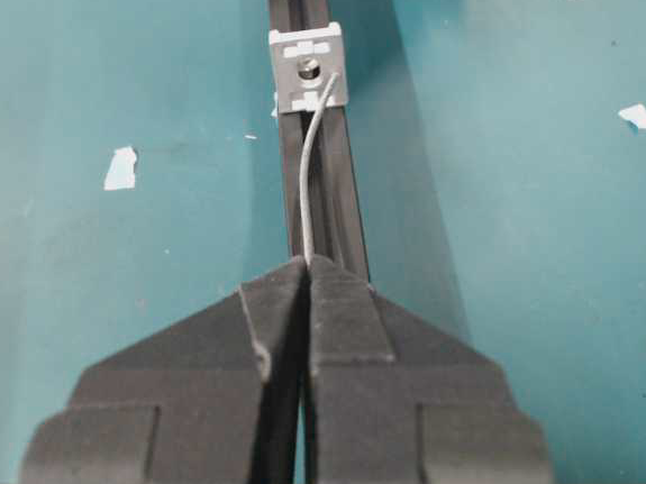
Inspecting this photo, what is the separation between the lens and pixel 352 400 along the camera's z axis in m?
0.075

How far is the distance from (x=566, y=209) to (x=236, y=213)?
4.19 inches

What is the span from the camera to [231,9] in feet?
0.972

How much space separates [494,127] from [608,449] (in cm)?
11.4

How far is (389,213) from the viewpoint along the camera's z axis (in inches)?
9.31

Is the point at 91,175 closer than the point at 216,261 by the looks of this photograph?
No

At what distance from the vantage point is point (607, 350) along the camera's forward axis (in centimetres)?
20.5

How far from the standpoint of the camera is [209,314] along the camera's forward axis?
0.104 m

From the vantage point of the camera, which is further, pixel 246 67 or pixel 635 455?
pixel 246 67

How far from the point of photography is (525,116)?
0.255m

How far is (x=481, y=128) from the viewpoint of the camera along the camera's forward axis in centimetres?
25.3

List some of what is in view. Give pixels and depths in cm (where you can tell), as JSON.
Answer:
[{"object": "fitting", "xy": [307, 67], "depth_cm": 20.2}, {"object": "black rail", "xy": [330, 211], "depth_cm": 19.4}, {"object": "wire", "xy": [305, 190]}]

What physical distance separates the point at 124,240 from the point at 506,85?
0.473 ft

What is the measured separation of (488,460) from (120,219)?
0.196 meters

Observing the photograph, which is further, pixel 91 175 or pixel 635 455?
pixel 91 175

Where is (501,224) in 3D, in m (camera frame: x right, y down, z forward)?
(0.057, -0.006, 0.231)

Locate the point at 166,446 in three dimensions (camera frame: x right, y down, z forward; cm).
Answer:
(-1.5, 1.9, 6.8)

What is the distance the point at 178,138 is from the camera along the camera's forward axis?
26.0 cm
